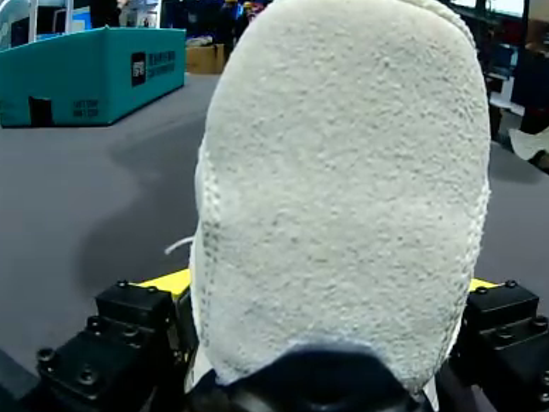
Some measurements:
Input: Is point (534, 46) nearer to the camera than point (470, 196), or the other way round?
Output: It's point (470, 196).
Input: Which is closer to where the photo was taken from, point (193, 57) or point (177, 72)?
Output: Should be point (177, 72).
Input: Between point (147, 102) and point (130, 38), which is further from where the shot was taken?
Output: Point (147, 102) is more distant.
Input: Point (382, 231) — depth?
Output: 49 millimetres or so.
